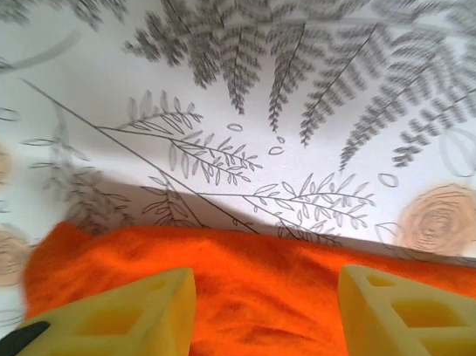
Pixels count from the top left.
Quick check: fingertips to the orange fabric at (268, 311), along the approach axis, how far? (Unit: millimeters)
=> Around 30 mm to go.
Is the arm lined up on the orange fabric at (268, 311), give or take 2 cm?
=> No
